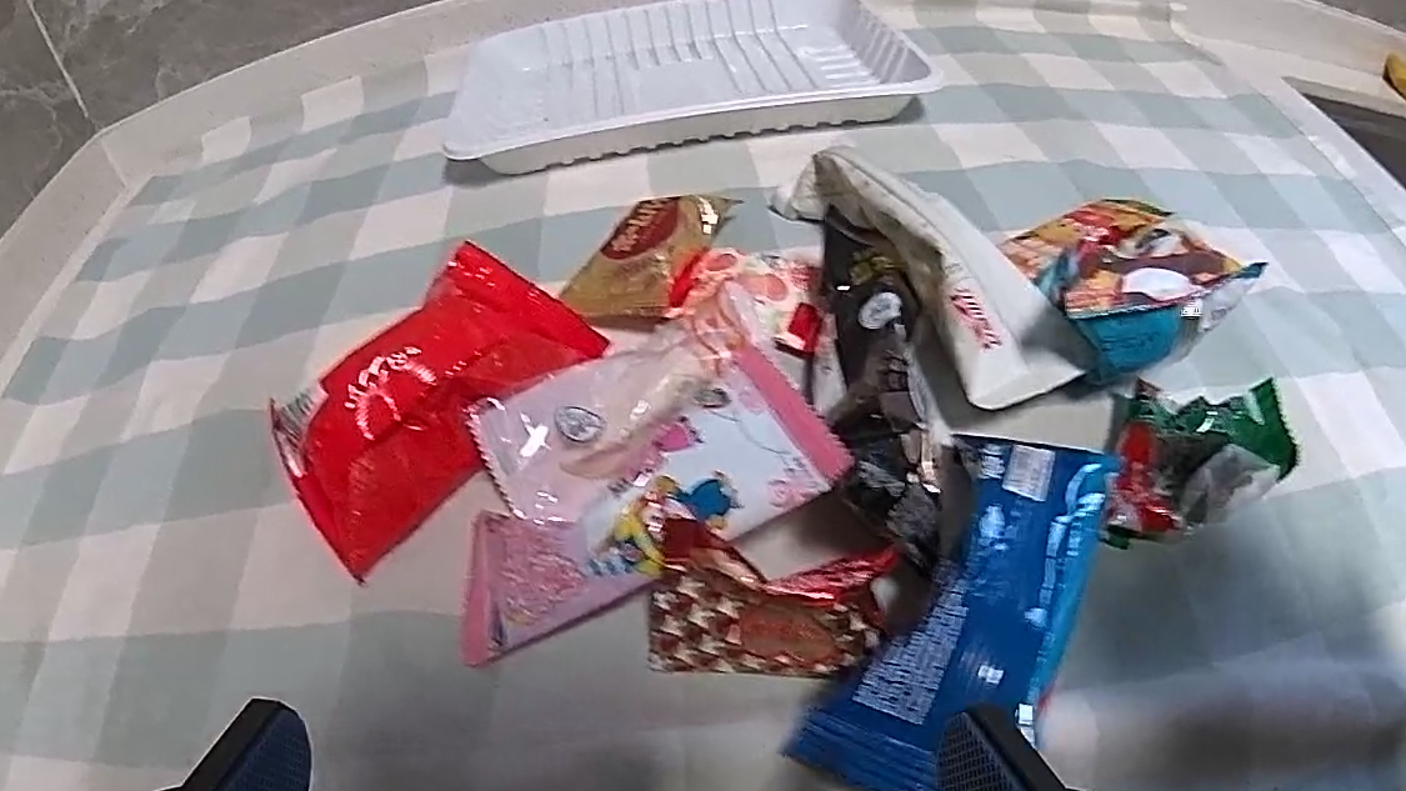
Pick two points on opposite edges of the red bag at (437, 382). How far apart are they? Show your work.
True size ≈ 11.7 cm
Opposite edges: (303, 507), (539, 288)
Apparent size = √((539 - 303)² + (507 - 288)²) = 322 px
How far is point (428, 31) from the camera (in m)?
0.50
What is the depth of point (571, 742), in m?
0.21
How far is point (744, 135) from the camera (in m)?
0.39
